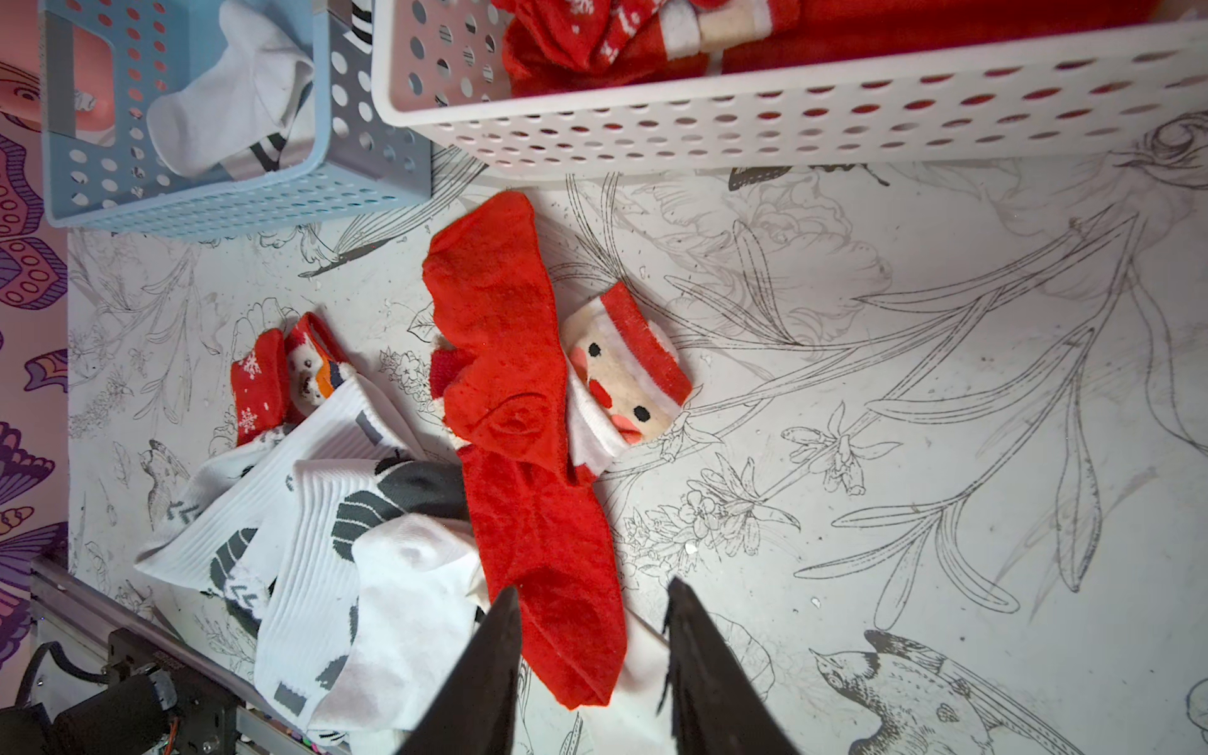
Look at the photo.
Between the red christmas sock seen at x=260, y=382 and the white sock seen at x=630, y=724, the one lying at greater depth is the red christmas sock.
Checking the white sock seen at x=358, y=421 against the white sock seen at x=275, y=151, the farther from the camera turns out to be the white sock seen at x=275, y=151.
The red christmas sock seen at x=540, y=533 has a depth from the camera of two hundred thirty-six millimetres.
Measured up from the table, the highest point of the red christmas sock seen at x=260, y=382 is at thirty millimetres.
